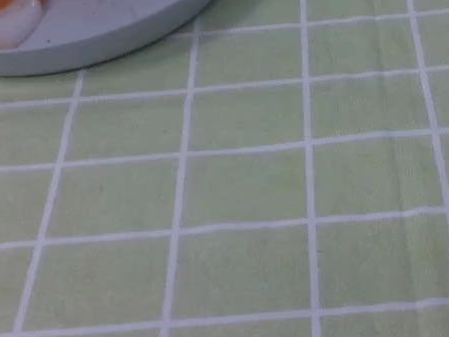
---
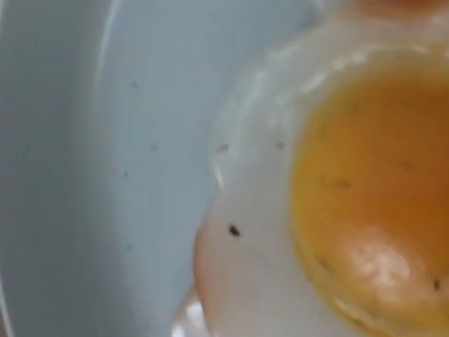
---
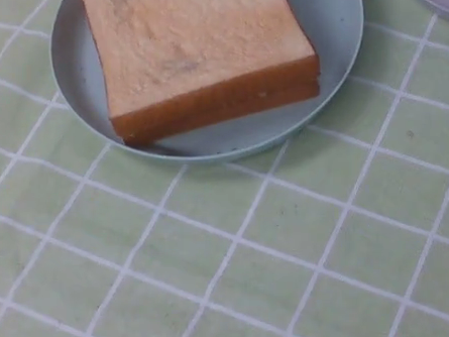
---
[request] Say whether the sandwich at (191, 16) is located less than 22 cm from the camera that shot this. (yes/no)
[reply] No.
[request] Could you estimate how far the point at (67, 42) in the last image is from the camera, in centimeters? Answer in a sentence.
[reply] The point at (67, 42) in the last image lies at roughly 57.0 cm from the camera.
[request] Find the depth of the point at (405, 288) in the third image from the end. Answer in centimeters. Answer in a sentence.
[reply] The distance from the camera to the point at (405, 288) in the third image from the end is 28.4 cm.
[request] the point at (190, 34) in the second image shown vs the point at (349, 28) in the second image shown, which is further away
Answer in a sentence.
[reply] From the camera's viewpoint, the farther of the point at (190, 34) in the second image shown and the point at (349, 28) in the second image shown is the point at (190, 34) in the second image shown.
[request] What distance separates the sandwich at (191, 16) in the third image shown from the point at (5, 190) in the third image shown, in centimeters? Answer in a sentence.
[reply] Going straight from the sandwich at (191, 16) in the third image shown to the point at (5, 190) in the third image shown covers 14.7 cm.
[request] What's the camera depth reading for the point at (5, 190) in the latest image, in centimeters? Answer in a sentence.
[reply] The point at (5, 190) in the latest image is at a depth of 54.0 cm.
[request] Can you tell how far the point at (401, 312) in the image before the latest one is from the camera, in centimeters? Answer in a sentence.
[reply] The range from the camera to the point at (401, 312) in the image before the latest one is 13.0 cm.
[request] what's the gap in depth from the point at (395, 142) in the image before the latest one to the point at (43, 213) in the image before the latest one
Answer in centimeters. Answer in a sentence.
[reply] The point at (43, 213) in the image before the latest one is more remote from the camera than the point at (395, 142) in the image before the latest one by 5.4 cm.
